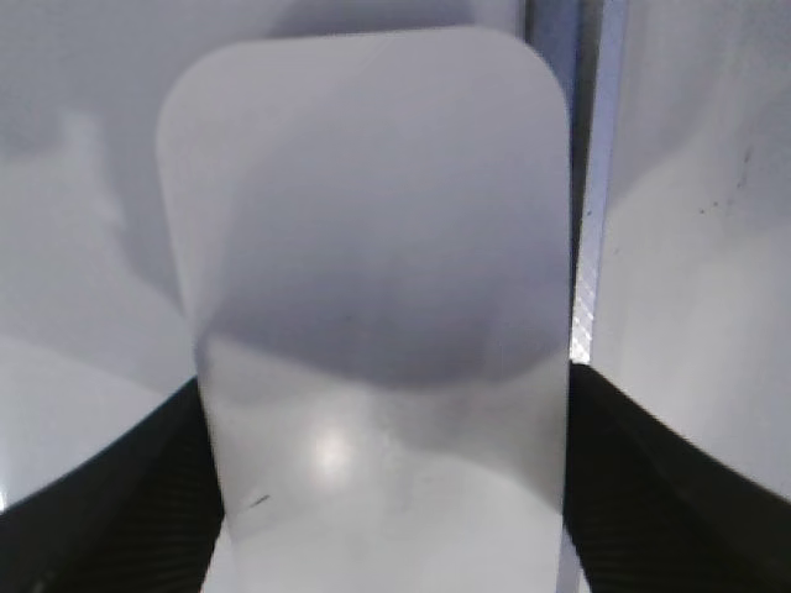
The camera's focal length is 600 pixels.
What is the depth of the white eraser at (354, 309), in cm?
9.4
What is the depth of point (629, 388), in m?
0.16
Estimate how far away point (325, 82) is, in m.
0.09
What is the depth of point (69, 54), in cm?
11.3
